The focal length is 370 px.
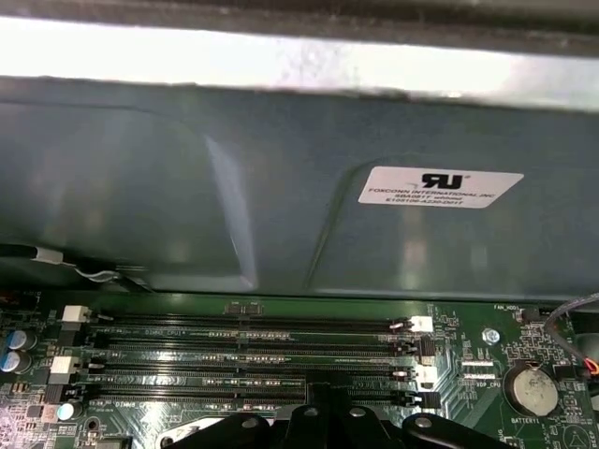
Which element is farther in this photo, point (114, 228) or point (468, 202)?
point (114, 228)

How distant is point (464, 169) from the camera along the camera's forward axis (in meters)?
0.070

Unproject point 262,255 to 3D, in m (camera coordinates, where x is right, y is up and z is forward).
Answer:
(-0.012, -0.009, 0.122)

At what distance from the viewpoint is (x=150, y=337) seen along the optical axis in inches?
6.52

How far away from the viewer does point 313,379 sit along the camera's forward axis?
16.2cm

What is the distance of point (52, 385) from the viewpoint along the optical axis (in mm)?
141

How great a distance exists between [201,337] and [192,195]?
0.328 ft

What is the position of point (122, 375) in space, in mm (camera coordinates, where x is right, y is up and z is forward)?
(-77, -63, 159)

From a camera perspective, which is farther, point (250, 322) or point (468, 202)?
point (250, 322)

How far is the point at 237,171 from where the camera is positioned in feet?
0.239

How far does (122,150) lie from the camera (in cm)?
7.0

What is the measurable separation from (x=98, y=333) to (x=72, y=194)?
3.67 inches

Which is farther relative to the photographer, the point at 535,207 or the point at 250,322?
the point at 250,322

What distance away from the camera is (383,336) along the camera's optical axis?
17.1cm

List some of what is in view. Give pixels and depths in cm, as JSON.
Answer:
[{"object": "coin battery", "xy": [531, 387], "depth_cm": 16.4}]

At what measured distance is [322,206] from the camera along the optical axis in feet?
0.283

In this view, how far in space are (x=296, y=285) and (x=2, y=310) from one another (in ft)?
0.443

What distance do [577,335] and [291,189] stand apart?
20.1 cm
